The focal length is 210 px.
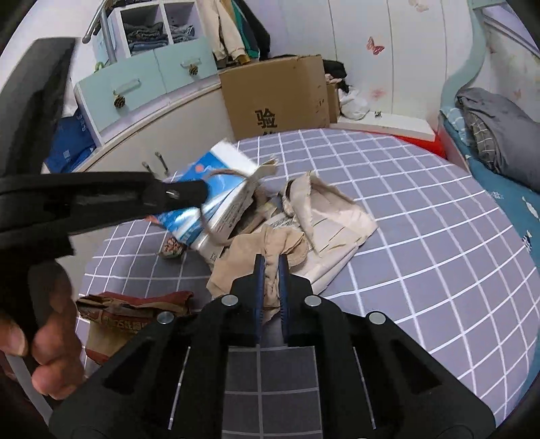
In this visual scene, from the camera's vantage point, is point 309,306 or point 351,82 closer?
point 309,306

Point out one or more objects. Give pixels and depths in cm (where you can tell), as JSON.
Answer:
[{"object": "beige crumpled paper bag", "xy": [267, 250]}, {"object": "tablecloth", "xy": [422, 236], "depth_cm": 15.6}, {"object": "brown crumpled bag", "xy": [135, 314], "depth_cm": 11.2}, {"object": "large cardboard box", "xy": [277, 98], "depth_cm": 83.5}]

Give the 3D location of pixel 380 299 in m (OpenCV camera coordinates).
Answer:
(0.081, 0.067, 0.128)

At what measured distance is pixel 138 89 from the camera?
0.633 meters

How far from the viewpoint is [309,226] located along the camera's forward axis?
0.533ft

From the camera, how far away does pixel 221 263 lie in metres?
0.128

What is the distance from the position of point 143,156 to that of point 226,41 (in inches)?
30.72

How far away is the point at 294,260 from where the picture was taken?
136mm

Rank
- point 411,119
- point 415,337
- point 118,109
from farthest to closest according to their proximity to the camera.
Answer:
point 411,119 > point 118,109 > point 415,337

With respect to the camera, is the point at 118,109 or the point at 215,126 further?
the point at 215,126

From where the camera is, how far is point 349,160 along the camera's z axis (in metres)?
0.268

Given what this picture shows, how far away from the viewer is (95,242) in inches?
20.94

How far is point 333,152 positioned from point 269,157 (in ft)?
0.321

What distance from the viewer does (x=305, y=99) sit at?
791 mm

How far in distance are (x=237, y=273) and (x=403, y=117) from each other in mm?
1533

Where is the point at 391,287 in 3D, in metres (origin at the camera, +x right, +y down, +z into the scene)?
(0.092, 0.061, 0.132)

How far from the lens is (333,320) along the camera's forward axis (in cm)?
6.5

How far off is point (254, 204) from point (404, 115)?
149.6cm
